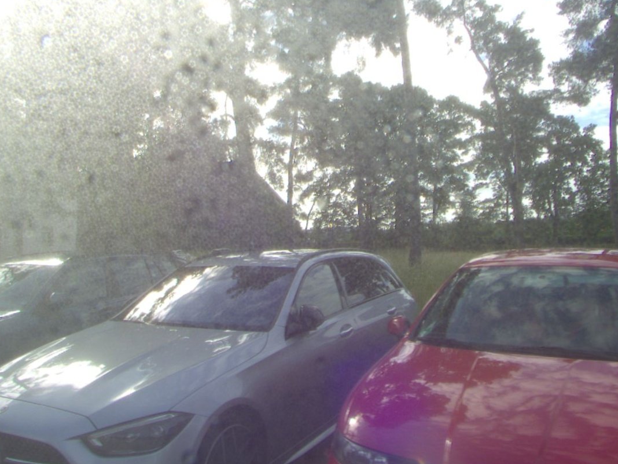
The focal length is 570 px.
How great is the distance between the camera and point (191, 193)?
1080cm

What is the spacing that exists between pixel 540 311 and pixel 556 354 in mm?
403

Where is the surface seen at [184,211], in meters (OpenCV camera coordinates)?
(-2.39, -0.38, 10.76)

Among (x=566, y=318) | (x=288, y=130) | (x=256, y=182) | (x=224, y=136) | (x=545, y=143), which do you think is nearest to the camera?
(x=566, y=318)

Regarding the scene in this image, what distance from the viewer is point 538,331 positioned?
4142 mm

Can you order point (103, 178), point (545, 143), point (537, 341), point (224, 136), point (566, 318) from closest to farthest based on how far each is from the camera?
point (537, 341) → point (566, 318) → point (224, 136) → point (103, 178) → point (545, 143)

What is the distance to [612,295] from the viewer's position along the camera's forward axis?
3944mm

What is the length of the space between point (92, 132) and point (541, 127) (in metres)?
49.7

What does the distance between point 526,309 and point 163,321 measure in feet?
8.69

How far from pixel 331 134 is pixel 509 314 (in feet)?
31.5

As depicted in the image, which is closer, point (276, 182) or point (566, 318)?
point (566, 318)

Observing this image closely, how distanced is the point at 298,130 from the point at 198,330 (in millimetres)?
9195

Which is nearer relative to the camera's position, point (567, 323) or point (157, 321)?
point (157, 321)

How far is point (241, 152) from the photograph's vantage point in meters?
11.2

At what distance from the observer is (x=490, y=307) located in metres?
5.08

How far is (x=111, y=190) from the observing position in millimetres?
24928

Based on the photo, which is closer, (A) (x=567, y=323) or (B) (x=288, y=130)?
(A) (x=567, y=323)

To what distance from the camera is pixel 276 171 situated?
14380mm

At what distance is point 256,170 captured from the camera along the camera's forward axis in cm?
1444

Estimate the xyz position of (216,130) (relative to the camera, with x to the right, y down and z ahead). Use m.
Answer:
(-1.77, -1.84, 10.70)

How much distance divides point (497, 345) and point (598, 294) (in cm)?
74

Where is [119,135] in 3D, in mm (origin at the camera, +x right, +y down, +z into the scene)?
(-9193, -4503, 27086)

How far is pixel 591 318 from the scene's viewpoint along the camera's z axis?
4728mm
